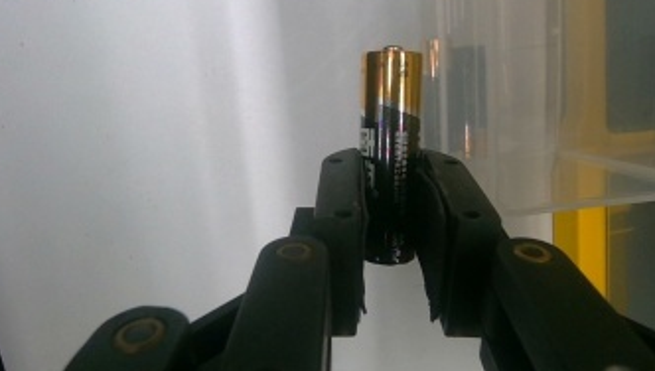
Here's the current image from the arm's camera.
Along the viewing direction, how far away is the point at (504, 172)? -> 22.7 cm
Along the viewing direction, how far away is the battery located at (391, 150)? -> 8.6 cm
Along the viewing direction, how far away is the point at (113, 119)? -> 20.3 cm
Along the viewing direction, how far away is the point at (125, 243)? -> 21.6 cm
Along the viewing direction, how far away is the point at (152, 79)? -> 20.1 cm
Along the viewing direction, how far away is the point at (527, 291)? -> 5.7 cm
